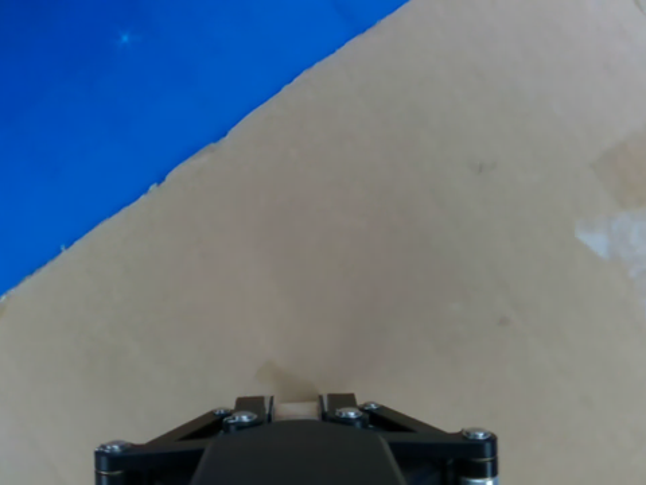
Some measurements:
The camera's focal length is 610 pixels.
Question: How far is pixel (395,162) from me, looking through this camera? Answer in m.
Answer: ~0.279 m

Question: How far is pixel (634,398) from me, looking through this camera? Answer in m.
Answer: ~0.275 m

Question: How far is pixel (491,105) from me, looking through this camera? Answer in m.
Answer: ~0.278 m

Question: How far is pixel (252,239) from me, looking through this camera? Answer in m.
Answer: ~0.282 m

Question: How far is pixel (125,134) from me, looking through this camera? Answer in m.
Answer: ~0.287 m

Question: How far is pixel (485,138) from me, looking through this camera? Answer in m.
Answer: ~0.278 m

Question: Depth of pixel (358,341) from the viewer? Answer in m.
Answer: ~0.280 m

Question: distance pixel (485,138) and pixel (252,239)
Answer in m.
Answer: ~0.115 m

